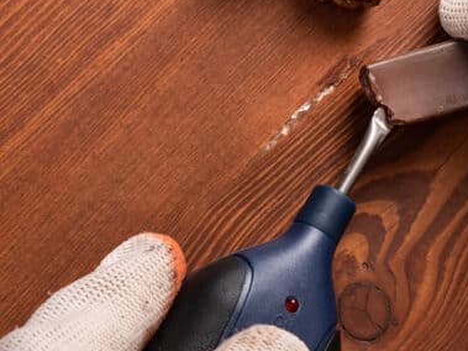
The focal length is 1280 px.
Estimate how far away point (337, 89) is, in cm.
35.7
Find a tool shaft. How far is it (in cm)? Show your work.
Pixel: (366, 150)
Opposite edges: (341, 192), (384, 110)
Size in pixels = sqrt((384 - 341)**2 + (192 - 110)**2) = 93 px
Real size ~ 2.5 cm
Distance from the camera = focal length * real size / size in pixels = 1280 * 2.5 / 93 = 34.4 cm
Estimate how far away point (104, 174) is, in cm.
34.4
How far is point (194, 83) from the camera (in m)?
0.351
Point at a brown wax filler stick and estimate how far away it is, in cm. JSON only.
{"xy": [455, 79], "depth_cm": 35.2}
